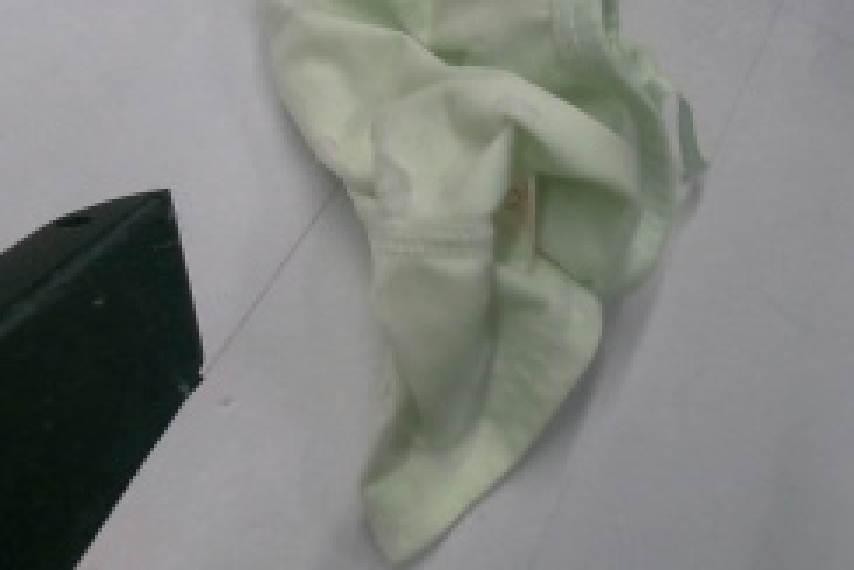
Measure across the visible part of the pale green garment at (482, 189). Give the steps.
Actual span ~ 7.7 cm
Edge pixels: (357, 216), (669, 150)
Span in the image = sqrt((669 - 357)**2 + (216 - 150)**2) = 319 px
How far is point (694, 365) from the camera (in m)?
0.21
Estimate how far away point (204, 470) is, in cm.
17.7
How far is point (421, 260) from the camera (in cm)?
15.5
